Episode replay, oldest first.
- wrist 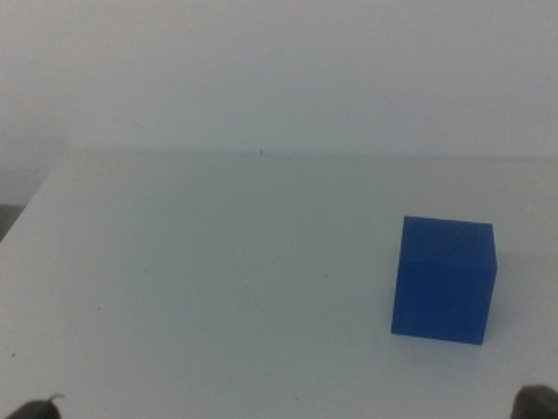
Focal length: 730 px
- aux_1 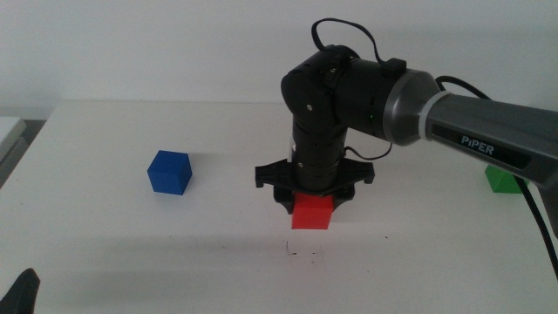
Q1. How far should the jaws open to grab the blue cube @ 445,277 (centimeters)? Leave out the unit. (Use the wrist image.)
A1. 4.8

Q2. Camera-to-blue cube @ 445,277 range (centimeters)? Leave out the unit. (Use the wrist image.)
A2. 38.2

